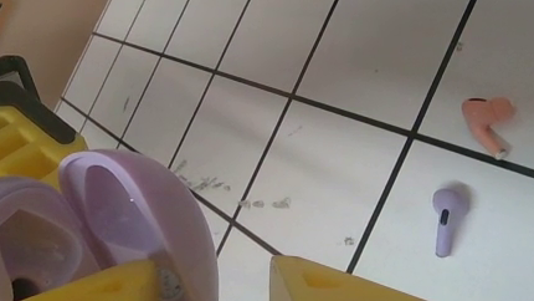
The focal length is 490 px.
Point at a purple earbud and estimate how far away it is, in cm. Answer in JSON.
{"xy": [450, 203], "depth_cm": 23.7}
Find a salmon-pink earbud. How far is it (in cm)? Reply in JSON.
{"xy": [481, 112], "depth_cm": 24.1}
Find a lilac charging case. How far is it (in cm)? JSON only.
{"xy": [9, 240], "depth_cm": 8.7}
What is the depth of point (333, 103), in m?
0.326
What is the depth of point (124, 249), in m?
0.091
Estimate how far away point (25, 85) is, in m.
0.173
